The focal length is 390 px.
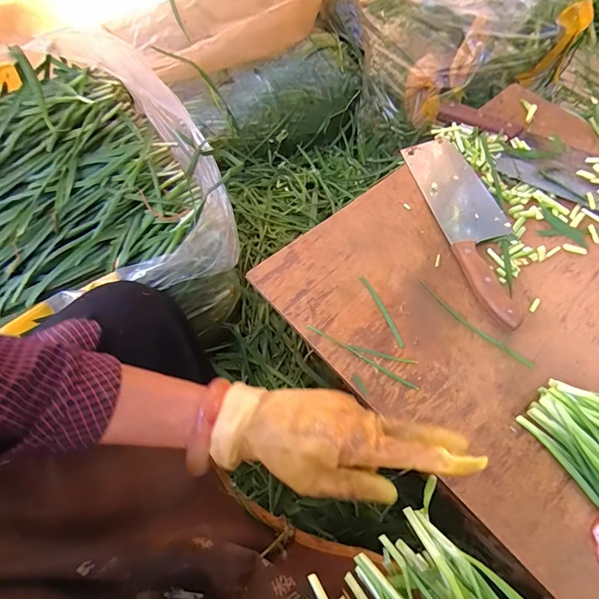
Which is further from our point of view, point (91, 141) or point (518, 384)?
point (91, 141)

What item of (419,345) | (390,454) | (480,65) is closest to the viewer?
(390,454)

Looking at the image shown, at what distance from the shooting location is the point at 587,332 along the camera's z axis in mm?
420

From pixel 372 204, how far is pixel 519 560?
1.287ft

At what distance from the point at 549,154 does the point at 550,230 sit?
4.98 inches

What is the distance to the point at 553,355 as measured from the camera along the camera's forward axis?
407 millimetres

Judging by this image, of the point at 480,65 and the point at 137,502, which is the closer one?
the point at 137,502

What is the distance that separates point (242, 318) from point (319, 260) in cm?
23.3

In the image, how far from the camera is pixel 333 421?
0.908 ft

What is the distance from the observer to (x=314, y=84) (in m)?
0.869

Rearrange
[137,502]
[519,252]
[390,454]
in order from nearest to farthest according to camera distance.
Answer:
[390,454] < [137,502] < [519,252]

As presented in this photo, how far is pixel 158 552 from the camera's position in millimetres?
315

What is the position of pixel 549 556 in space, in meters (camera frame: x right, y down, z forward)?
(0.208, 0.214, 0.323)

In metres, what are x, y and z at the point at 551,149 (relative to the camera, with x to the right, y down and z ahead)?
(0.350, -0.209, 0.538)

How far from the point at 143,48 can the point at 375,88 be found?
51.3cm

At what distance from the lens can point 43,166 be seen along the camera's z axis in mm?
466

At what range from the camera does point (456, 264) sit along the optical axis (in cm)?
45.8

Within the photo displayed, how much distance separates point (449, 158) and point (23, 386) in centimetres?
53.0

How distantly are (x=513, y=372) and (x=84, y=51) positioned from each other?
1.930ft

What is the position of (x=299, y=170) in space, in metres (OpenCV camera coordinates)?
(0.001, -0.296, 0.888)

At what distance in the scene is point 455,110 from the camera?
561 millimetres

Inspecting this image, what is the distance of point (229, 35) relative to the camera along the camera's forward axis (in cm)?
76.2

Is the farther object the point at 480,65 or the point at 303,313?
the point at 480,65
